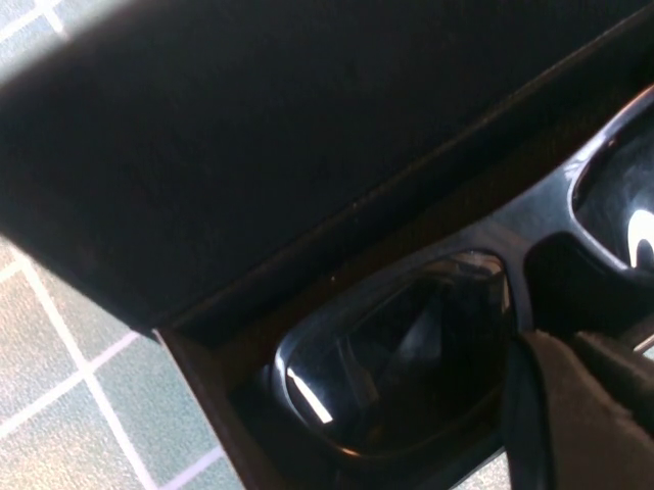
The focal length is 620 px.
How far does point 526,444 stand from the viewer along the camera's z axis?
0.241 feet

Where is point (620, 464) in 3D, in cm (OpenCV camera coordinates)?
(3.2, 2.3, 6.6)

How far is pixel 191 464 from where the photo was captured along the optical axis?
17.0 centimetres

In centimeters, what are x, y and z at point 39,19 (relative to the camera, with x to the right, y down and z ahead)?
(-10.5, -8.7, 23.1)

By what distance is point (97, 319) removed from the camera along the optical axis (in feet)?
0.62

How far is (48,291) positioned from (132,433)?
0.174ft

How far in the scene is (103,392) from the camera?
0.591ft

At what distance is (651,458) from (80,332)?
0.16m

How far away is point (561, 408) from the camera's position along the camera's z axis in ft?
0.27

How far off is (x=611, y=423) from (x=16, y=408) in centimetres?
16.5

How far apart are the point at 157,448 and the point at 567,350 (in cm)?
11.7

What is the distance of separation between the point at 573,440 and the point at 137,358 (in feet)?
0.45

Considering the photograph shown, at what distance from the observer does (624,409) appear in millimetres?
83

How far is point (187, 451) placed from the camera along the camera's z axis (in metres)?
0.17

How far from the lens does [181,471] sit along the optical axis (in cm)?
17.0

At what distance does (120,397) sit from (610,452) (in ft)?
0.47

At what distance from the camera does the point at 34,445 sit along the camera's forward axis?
17.8 cm

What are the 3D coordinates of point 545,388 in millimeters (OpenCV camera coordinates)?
(31, 19, 88)
